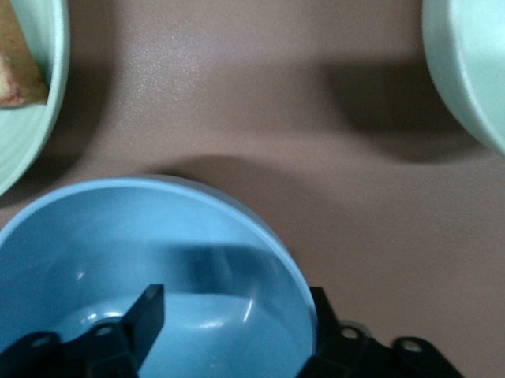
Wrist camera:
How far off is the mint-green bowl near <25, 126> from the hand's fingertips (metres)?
about 0.136m
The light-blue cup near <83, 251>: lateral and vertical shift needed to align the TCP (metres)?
0.073m left and 0.035m up
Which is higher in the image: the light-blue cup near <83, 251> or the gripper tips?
the light-blue cup near <83, 251>
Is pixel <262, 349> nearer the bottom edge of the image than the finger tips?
yes
